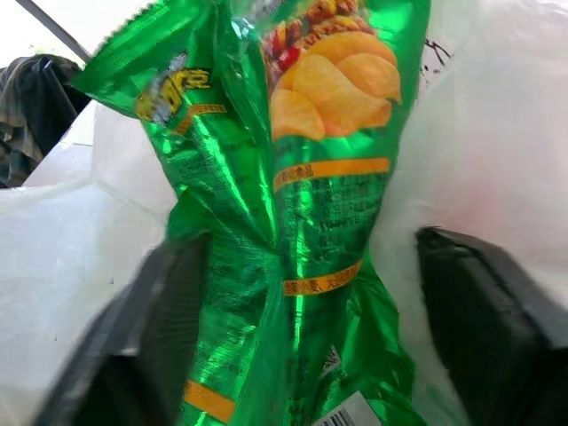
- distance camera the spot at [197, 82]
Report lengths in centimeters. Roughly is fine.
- Approximately 12 cm.
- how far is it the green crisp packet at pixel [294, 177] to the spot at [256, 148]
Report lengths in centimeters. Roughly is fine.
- Estimated: 4 cm.
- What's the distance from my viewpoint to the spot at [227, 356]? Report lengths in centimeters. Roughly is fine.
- 11 cm.
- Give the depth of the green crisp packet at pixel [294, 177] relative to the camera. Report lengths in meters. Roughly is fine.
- The camera is 0.08 m from the green crisp packet at pixel [294, 177].
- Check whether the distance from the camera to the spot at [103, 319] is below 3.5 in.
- yep
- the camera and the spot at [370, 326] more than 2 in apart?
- yep
